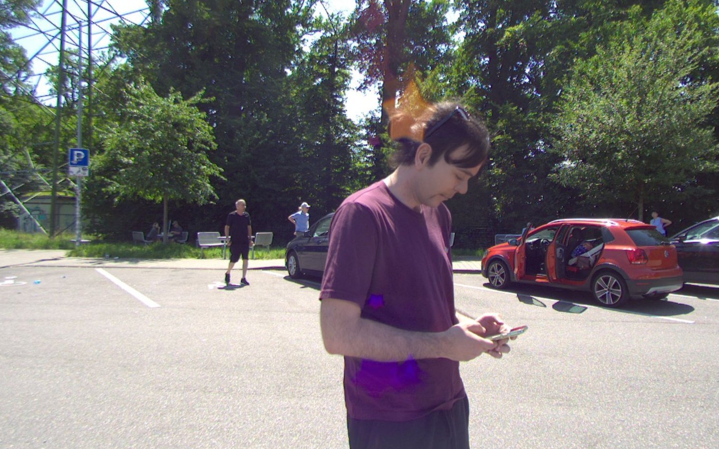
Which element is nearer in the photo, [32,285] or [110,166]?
[32,285]

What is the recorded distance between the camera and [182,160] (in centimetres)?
1923

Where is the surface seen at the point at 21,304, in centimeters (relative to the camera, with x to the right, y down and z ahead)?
(-554, 126, 813)

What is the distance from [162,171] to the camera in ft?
59.3

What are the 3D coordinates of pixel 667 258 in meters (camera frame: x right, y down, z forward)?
(5.20, 0.55, 8.05)

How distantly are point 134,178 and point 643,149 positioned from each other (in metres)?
17.5

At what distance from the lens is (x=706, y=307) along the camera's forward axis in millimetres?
7963

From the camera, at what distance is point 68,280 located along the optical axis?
1115cm

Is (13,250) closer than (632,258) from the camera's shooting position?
No

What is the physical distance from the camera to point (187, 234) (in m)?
29.1

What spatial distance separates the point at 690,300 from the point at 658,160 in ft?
29.8

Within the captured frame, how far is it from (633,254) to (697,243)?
9.08 ft

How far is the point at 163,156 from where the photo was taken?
707 inches

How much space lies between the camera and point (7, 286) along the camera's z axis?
33.7 feet

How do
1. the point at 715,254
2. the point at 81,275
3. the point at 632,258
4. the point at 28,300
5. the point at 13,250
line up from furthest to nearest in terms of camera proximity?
the point at 13,250, the point at 81,275, the point at 715,254, the point at 28,300, the point at 632,258

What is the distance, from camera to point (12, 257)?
1629 cm

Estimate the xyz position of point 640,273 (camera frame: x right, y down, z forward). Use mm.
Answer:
(4594, 774, 7820)

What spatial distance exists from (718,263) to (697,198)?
13.0m

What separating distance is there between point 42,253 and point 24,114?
142 feet

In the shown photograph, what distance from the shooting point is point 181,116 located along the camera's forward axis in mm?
17645

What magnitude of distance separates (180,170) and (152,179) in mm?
1106

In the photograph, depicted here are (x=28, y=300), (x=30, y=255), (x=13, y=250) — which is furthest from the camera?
(x=13, y=250)

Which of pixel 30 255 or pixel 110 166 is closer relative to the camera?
pixel 30 255
